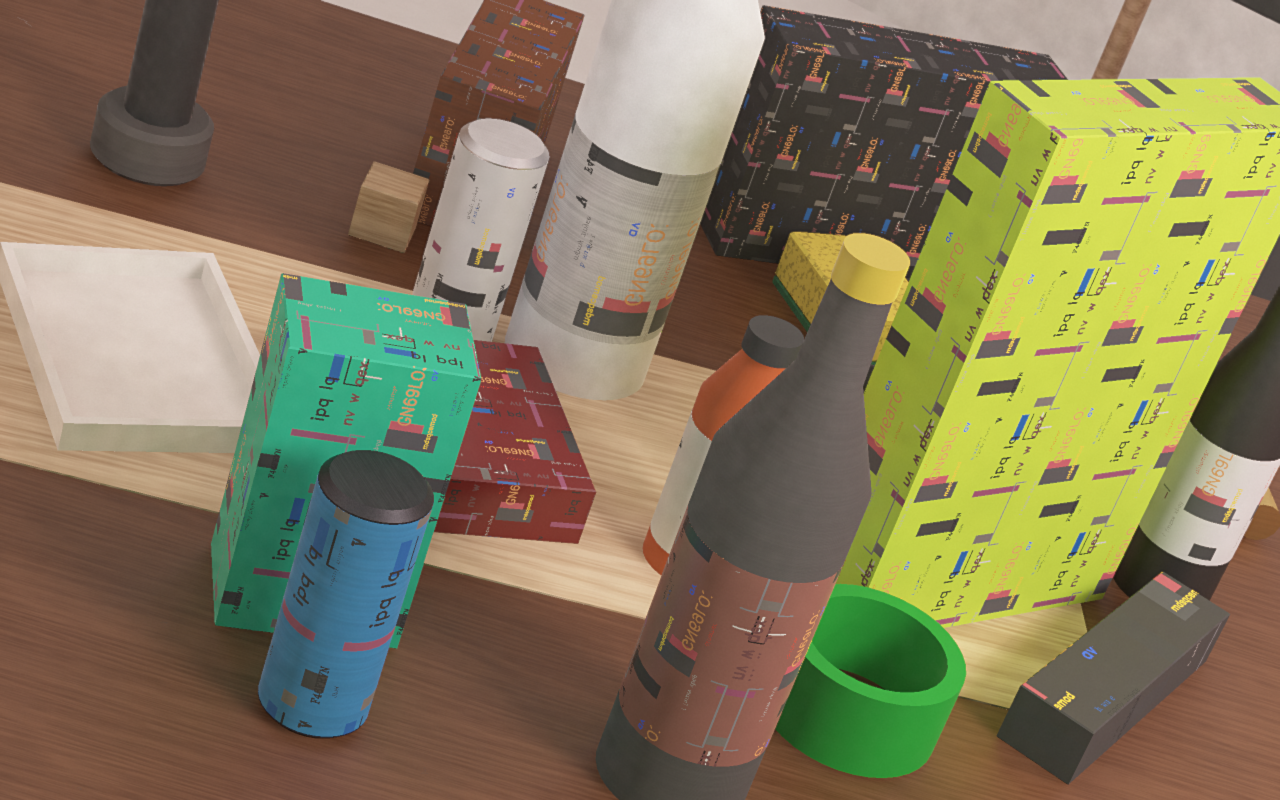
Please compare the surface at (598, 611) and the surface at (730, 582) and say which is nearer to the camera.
The surface at (730, 582)

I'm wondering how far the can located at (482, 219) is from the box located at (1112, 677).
About 0.43 m

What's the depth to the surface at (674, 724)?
About 1.20 m

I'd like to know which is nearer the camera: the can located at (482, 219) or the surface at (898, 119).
The can located at (482, 219)

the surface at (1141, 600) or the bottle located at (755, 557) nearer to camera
The bottle located at (755, 557)

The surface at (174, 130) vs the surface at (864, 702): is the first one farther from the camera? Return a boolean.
True

